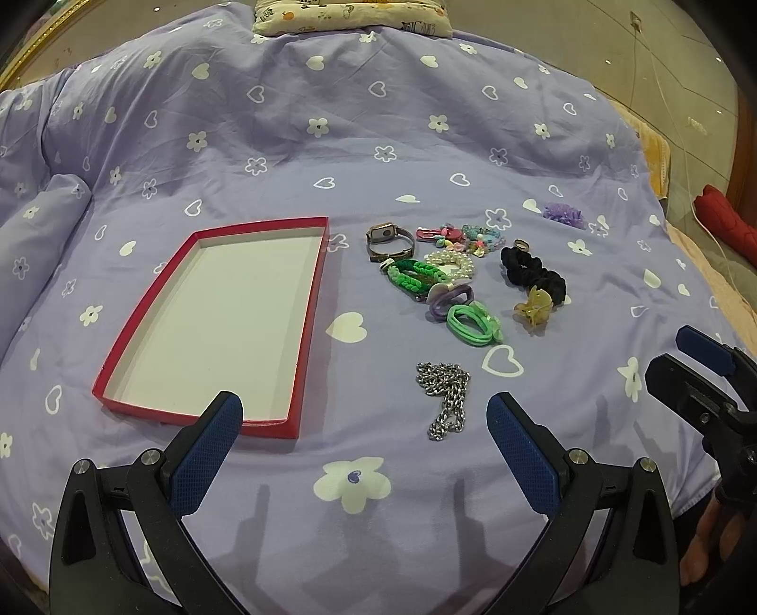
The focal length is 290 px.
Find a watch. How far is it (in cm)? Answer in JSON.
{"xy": [379, 233], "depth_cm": 36.9}
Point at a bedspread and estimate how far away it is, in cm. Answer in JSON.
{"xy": [206, 122], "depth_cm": 41.4}
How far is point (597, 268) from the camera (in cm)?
31.8
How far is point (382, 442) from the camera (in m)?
0.181
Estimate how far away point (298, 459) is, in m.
0.171
